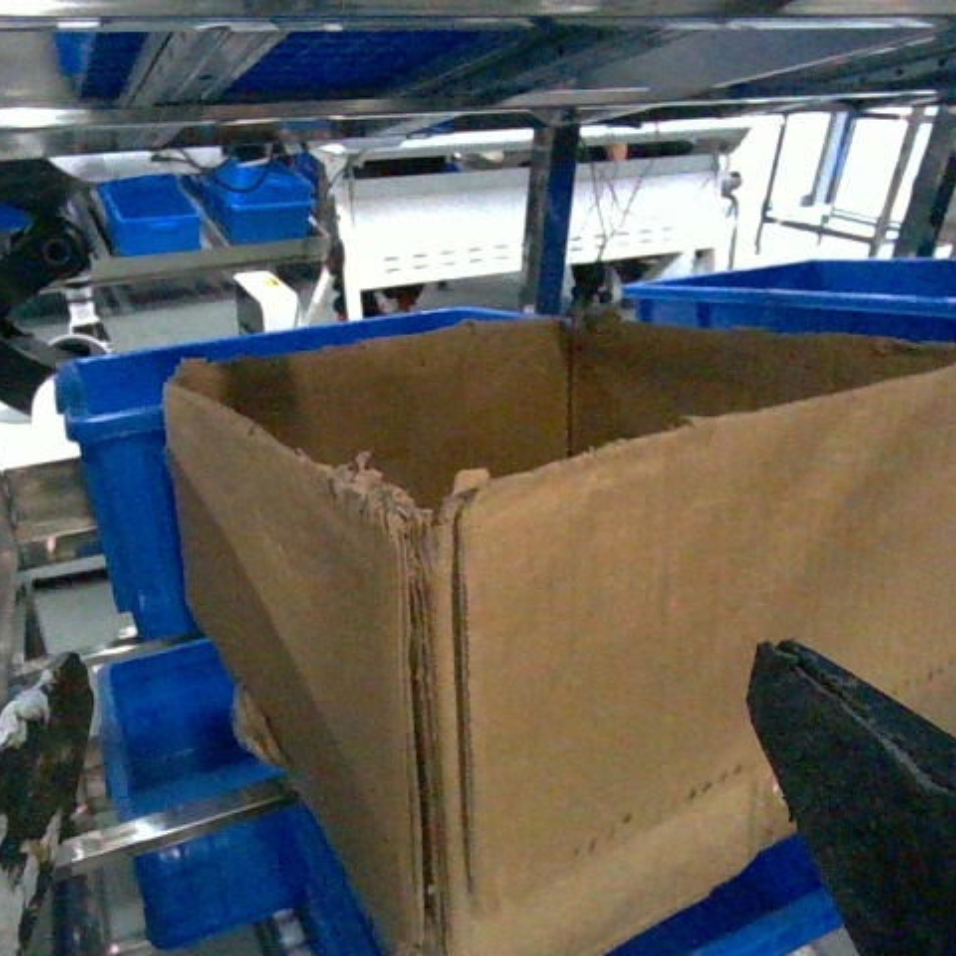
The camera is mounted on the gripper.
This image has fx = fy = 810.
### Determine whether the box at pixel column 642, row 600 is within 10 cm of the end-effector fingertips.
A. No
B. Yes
A

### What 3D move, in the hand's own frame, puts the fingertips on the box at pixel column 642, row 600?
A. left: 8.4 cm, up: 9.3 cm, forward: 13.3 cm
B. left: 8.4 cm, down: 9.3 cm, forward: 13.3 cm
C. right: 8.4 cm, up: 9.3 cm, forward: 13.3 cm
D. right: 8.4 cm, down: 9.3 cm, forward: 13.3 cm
D

